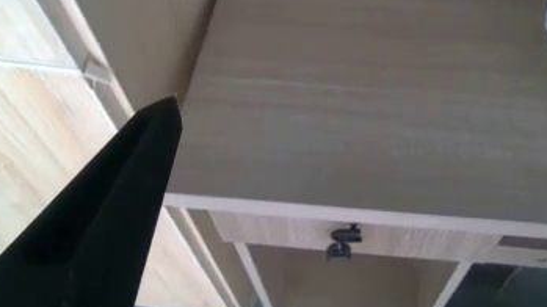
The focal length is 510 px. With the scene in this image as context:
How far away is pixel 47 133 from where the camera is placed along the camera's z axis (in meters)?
0.505

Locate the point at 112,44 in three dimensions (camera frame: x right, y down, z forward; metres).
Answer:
(-0.127, -0.086, 0.423)

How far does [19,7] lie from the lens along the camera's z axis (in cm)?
35.6

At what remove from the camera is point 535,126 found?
47.4cm

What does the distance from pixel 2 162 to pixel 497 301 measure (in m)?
0.952

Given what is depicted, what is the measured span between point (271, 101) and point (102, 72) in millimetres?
160

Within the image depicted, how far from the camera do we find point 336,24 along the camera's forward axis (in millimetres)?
562

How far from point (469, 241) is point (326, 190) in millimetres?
172

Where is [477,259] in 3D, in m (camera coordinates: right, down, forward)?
(0.222, 0.116, 0.553)

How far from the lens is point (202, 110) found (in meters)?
0.513

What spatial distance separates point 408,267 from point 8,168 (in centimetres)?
72.2

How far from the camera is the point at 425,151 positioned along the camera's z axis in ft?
1.536

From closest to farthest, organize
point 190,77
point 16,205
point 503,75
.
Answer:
point 503,75 → point 190,77 → point 16,205

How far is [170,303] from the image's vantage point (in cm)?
102.6

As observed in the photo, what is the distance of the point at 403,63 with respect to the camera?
0.526 meters

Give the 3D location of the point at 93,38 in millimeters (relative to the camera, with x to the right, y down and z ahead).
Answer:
(-133, -86, 397)

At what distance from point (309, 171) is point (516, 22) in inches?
11.64

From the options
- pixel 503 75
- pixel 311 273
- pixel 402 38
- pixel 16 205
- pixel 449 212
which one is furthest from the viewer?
pixel 311 273

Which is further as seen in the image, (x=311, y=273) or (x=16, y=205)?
(x=311, y=273)

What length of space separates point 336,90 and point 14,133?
0.309 m

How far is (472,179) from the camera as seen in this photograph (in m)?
0.449

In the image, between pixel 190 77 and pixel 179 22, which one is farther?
pixel 190 77

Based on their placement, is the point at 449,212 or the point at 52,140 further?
the point at 52,140
